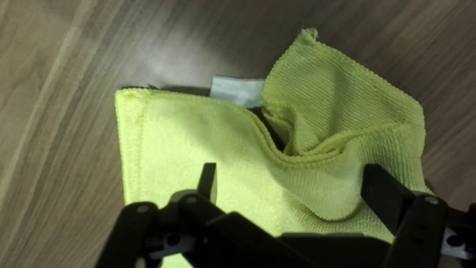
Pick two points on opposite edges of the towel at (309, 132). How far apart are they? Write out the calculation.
Real size ≈ 18.3 cm
Edge pixels: (118, 123), (424, 138)
Size in the image = sqrt((424 - 118)^2 + (138 - 123)^2) = 306 px
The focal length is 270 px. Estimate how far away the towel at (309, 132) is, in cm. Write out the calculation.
Depth = focal length * real size / size in the image = 270 * 18.3 / 306 = 16.1 cm
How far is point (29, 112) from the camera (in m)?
0.188
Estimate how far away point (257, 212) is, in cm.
19.4
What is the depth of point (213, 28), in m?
0.164
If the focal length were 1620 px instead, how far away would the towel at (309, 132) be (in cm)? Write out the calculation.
Depth = focal length * real size / size in the image = 1620 * 18.3 / 306 = 96.9 cm
